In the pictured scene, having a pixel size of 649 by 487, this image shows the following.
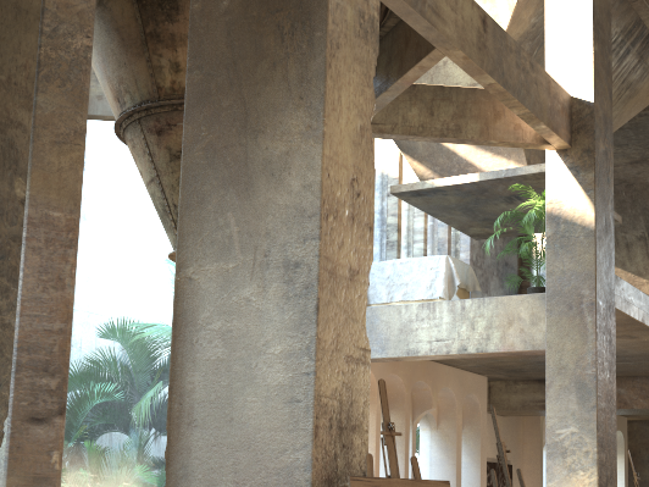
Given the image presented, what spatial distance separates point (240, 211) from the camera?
661 centimetres

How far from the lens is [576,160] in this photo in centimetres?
1292

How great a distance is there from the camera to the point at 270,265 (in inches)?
252

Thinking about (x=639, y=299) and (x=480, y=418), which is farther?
(x=480, y=418)

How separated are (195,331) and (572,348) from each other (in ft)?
22.7

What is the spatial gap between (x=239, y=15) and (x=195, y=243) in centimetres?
149

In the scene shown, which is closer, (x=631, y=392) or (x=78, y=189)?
(x=78, y=189)

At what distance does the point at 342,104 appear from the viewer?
6.62 m

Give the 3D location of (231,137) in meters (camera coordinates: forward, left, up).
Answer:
(6.79, 0.58, 0.66)

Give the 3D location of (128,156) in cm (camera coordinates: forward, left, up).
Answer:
(5702, 1032, 452)

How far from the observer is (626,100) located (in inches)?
746

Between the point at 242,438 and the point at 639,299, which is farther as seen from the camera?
the point at 639,299

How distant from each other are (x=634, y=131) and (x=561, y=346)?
10030 millimetres

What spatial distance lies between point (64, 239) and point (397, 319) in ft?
26.7

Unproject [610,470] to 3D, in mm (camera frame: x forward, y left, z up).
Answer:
(12304, -3326, -2638)

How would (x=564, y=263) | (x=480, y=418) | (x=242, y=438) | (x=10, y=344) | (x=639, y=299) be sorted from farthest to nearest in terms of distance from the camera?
(x=480, y=418)
(x=639, y=299)
(x=564, y=263)
(x=10, y=344)
(x=242, y=438)

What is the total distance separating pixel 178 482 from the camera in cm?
642

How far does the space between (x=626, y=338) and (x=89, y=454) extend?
38.3 m

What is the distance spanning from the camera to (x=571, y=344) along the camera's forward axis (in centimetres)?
1242

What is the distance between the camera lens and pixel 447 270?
48.0ft

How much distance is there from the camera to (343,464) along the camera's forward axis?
245 inches

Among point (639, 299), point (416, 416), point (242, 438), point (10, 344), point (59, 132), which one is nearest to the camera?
point (242, 438)

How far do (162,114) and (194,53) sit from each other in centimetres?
276
